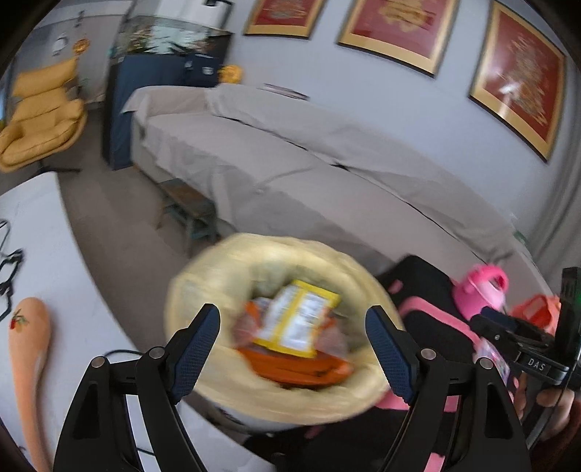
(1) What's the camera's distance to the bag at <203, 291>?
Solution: 0.204 m
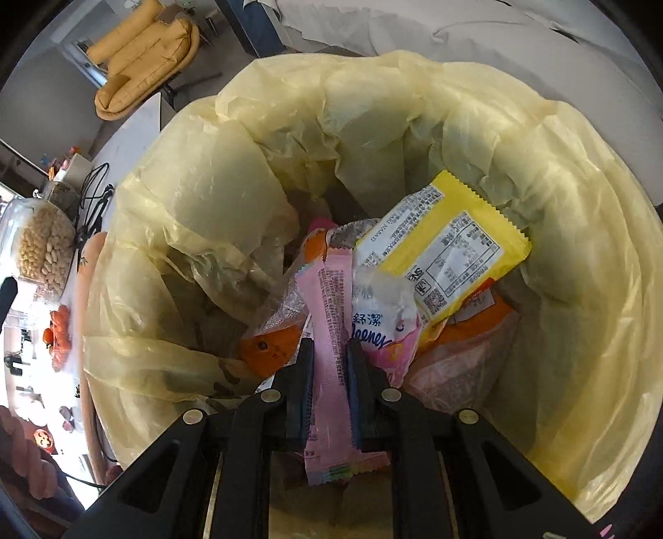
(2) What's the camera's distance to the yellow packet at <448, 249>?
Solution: 0.108 m
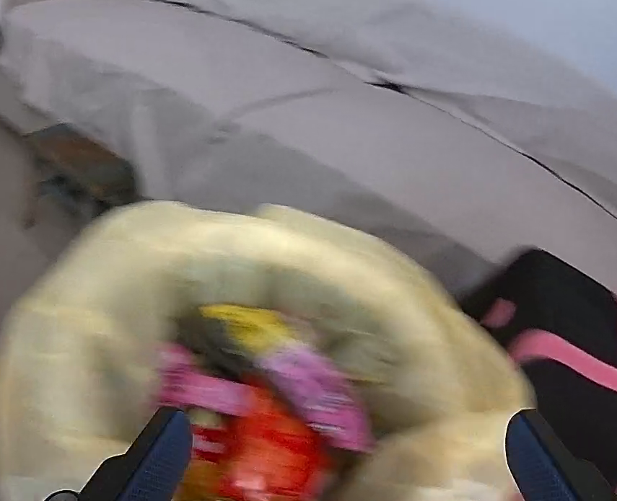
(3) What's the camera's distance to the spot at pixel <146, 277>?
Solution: 0.226 m
